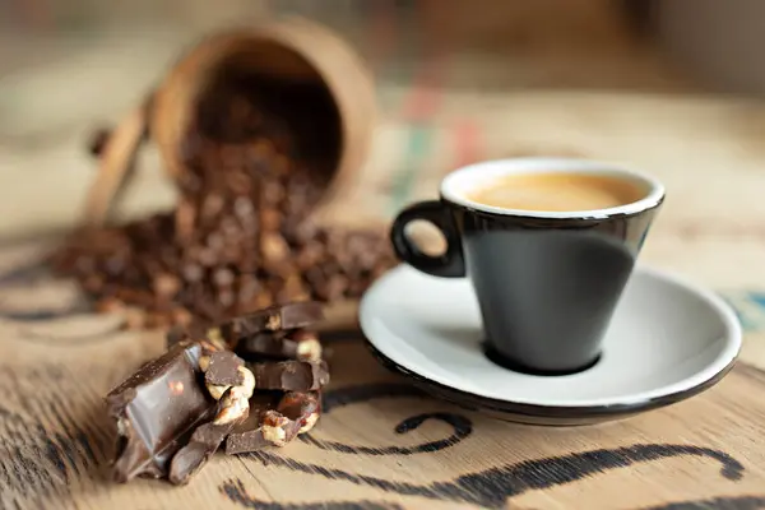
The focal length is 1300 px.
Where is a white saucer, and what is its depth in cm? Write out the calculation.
Location: (620, 385)
Opposite edges: (367, 339), (737, 355)
Size in pixels = sqrt((737 - 367)^2 + (355 - 339)^2) = 370 px
Physical size ≈ 11.8 cm
Depth = focal length * physical size / size in pixels = 1300 * 11.8 / 370 = 41.5 cm
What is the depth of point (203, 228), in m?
0.543
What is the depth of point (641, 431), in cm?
39.2
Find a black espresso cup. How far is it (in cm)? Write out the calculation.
Location: (538, 253)
Opposite edges: (390, 232), (633, 265)
Size in pixels = sqrt((633 - 390)^2 + (265 - 232)^2) = 245 px
Physical size ≈ 7.6 cm
Depth = focal length * physical size / size in pixels = 1300 * 7.6 / 245 = 40.3 cm
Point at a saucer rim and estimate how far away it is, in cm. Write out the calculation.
Location: (611, 400)
Opposite edges: (366, 339), (741, 347)
Size in pixels = sqrt((741 - 366)^2 + (347 - 339)^2) = 375 px
Physical size ≈ 11.2 cm
Depth = focal length * physical size / size in pixels = 1300 * 11.2 / 375 = 38.8 cm
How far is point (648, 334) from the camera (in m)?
0.425
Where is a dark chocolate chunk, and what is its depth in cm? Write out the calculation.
Location: (158, 412)
Opposite edges: (123, 481), (194, 343)
Size in pixels = sqrt((194 - 123)^2 + (481 - 343)^2) = 155 px
Physical size ≈ 4.4 cm
Depth = focal length * physical size / size in pixels = 1300 * 4.4 / 155 = 36.9 cm
